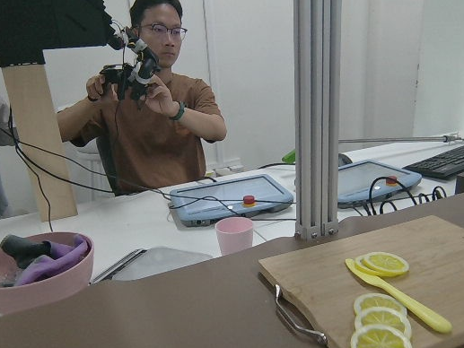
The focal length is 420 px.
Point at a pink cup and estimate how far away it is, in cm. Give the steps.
Location: (234, 230)
Endpoints: (217, 238), (252, 230)
Span in pixels = √((252 − 217)² + (238 − 230)²) = 36 px
Actual span ≈ 6.8 cm
Depth = focal length × actual span ÷ span in pixels = 420 × 6.8 ÷ 36 = 79.3 cm
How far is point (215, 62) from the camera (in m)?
2.486
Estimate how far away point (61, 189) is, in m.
1.105
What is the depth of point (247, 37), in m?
2.512
